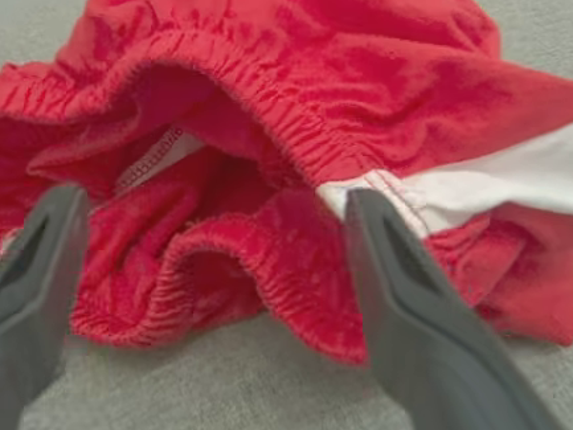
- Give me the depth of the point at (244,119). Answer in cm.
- 19.2 centimeters
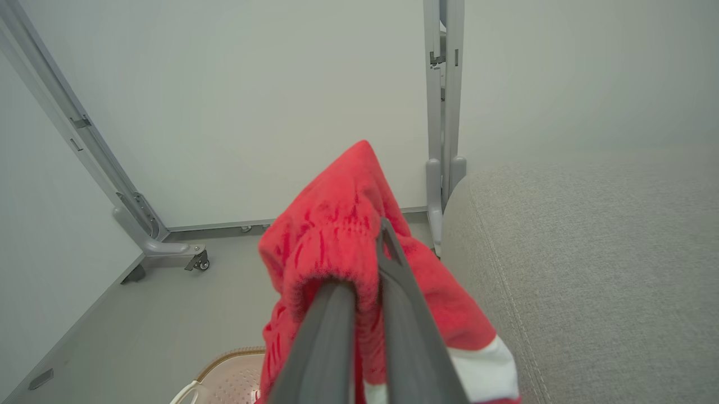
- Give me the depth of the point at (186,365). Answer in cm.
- 62.9 centimeters
